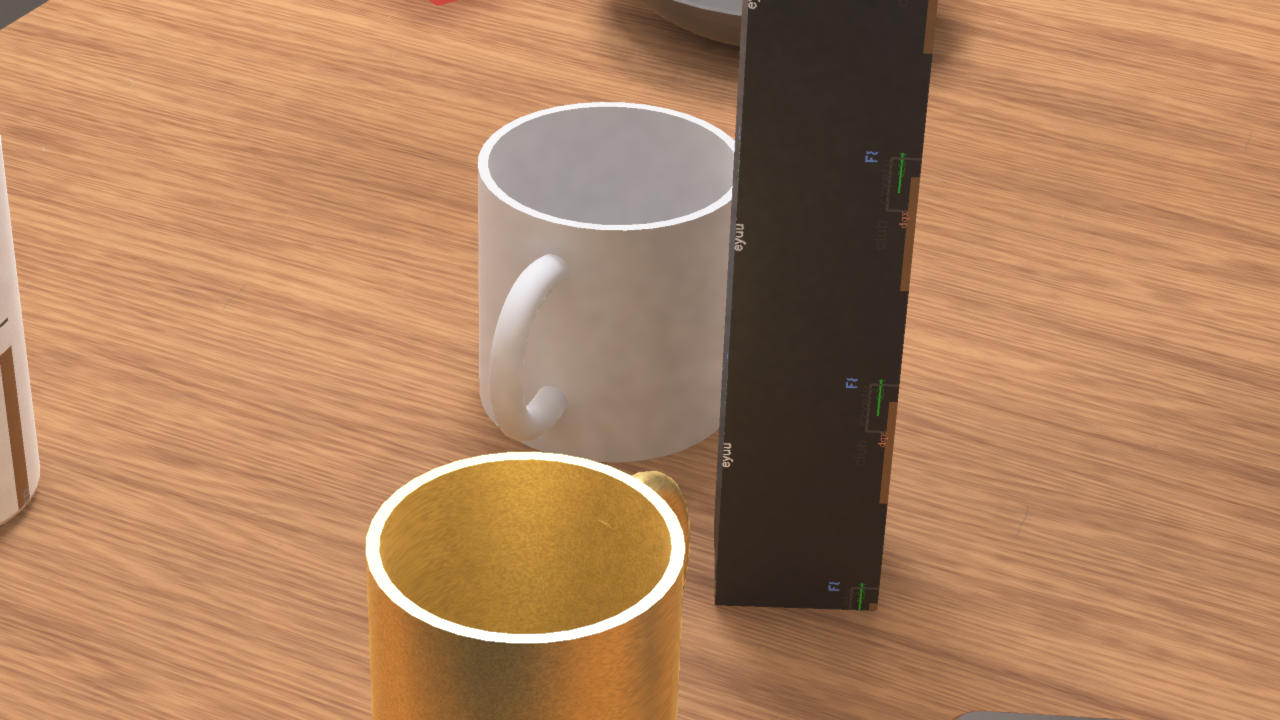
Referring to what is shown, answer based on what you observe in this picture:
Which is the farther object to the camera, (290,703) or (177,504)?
(177,504)

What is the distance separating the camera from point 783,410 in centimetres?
69.2

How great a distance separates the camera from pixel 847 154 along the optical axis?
64.9 cm

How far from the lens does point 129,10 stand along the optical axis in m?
1.05

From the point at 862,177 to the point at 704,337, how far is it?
5.37 inches

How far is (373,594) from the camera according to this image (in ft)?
1.91

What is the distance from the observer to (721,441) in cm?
71.8

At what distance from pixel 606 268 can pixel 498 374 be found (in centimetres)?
4.7

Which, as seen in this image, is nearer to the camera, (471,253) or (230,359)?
(230,359)

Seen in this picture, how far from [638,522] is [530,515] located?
0.03 metres

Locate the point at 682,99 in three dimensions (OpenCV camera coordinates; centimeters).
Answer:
(1.7, -10.2, 100.0)

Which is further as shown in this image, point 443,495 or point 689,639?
point 689,639

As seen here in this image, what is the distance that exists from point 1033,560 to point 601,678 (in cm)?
21.9

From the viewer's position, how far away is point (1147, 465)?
79.5 cm

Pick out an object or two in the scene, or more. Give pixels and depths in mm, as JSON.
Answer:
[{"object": "mug", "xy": [604, 285], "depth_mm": 754}]

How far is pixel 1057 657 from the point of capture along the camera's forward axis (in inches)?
28.10

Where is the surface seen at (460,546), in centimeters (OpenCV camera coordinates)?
(-4.4, 4.6, 62.9)

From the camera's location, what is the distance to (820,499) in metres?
0.71
